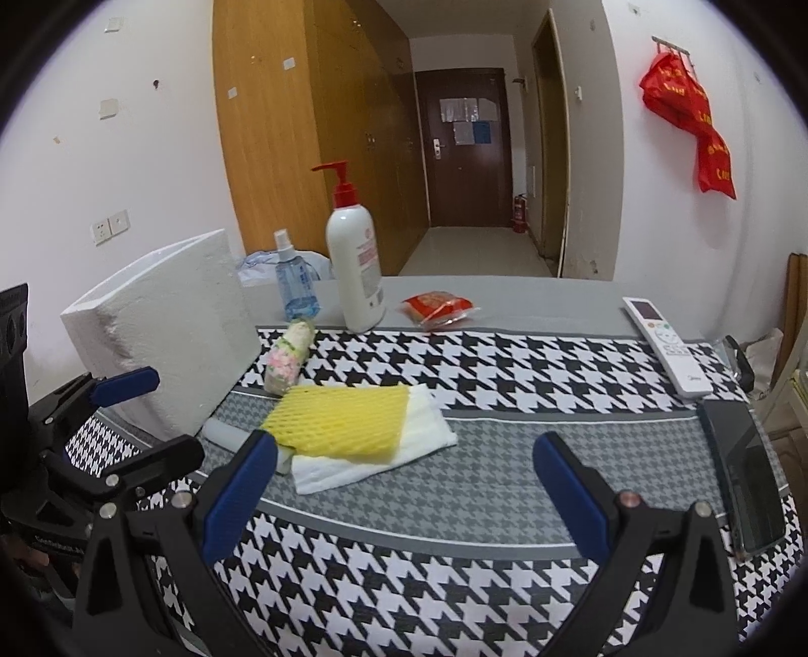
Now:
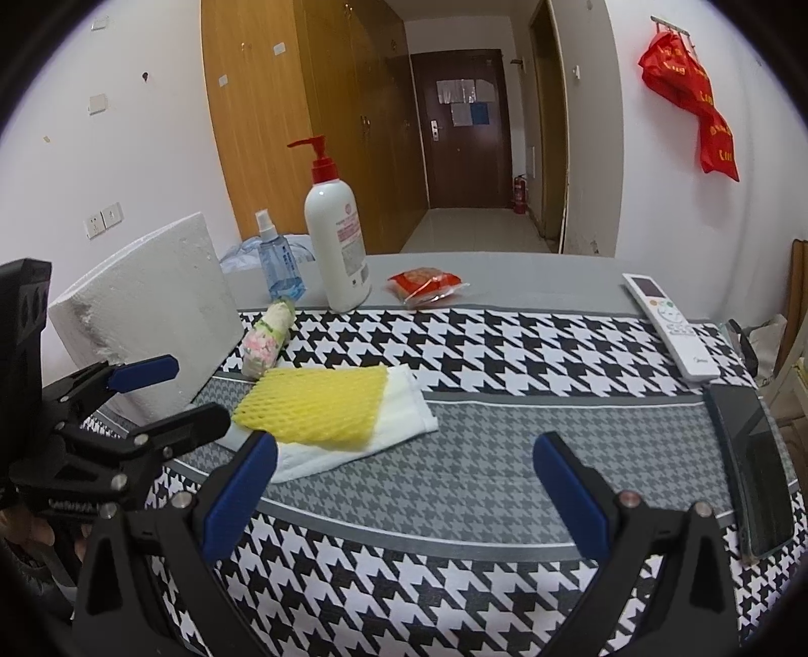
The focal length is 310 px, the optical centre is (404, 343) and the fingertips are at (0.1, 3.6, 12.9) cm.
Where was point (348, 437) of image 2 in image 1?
[377, 450]
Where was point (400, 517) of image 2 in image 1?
[426, 523]
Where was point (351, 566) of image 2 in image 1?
[382, 569]
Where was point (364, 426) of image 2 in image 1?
[393, 441]
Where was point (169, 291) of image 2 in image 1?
[194, 306]
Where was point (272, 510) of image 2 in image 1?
[301, 519]
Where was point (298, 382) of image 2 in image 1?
[323, 399]
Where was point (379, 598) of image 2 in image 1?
[409, 597]
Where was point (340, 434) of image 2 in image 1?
[369, 448]
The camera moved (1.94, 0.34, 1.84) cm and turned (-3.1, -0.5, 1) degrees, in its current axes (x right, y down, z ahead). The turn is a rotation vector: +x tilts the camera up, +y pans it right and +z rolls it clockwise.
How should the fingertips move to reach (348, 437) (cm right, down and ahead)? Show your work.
Match in image 1: (377, 450)
Lens distortion: small
Without the rotation = (377, 450) rotated by (3.1, 0.5, -1) degrees = (382, 432)
Parallax in x = 382 − 348 = 34 px
Pixels from centre = 382 − 404 = -22 px
Depth = (focal length × move right − pixels from centre × move ahead) ÷ parallax = (310 × 1.94 − (-22) × 1.84) ÷ 34 = (601.4 − (-40.48)) ÷ 34 = 641.88 ÷ 34 = 18.9 cm
Right of the camera ≈ -3.5 cm
Down from the camera ≈ 5.9 cm
From the fingertips = (right, down, depth) − fingertips = (-3.5, 5.9, 18.9) − (0.1, 3.6, 12.9) = (-3.6, 2.3, 6.0) cm
If I closed now, would that point be between the fingertips? no
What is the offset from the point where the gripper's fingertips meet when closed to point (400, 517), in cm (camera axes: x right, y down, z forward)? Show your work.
Match in image 1: (426, 523)
Lens distortion: too large to triangulate
Depth by eye ≈ 15.9 cm
Right of the camera ≈ -0.2 cm
Down from the camera ≈ 10.1 cm
From the fingertips = (right, down, depth) − fingertips = (-0.2, 10.1, 15.9) − (0.1, 3.6, 12.9) = (-0.3, 6.5, 3.0) cm
If I closed now, would that point be between the fingertips? no
